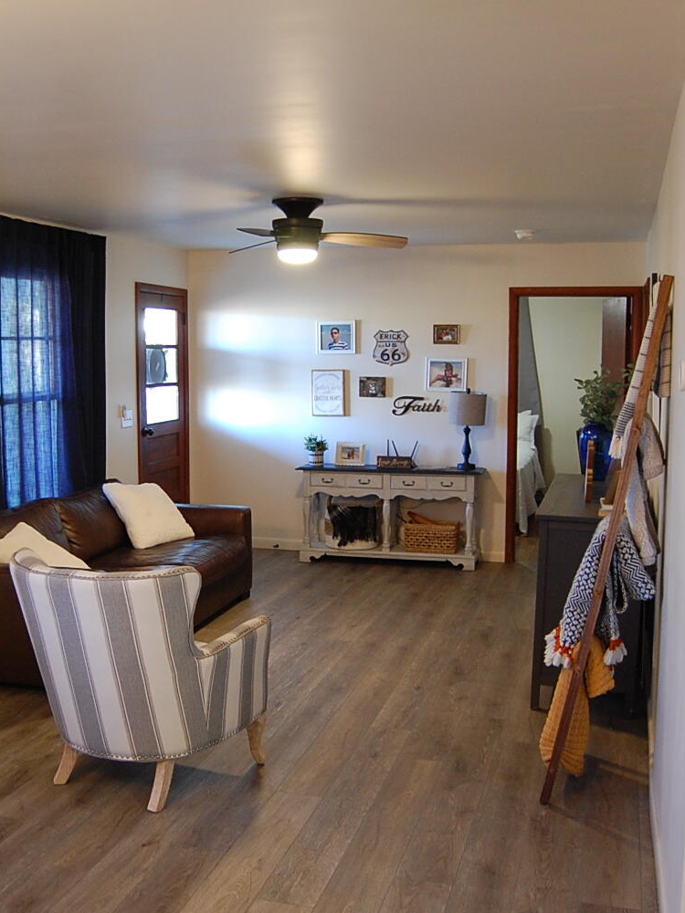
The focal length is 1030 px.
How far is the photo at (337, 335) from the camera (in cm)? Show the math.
Endpoints: (318, 337), (357, 337)
Physical size ≈ 30.6 cm
Apparent size = 357 - 318 = 39 px
Depth = focal length · physical size / apparent size = 1030 · 30.6 / 39 = 808.2 cm
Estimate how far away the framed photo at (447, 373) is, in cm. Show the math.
Endpoints: (425, 375), (468, 375)
Physical size ≈ 32.5 cm
Apparent size = 468 - 425 = 43 px
Depth = focal length · physical size / apparent size = 1030 · 32.5 / 43 = 778.5 cm
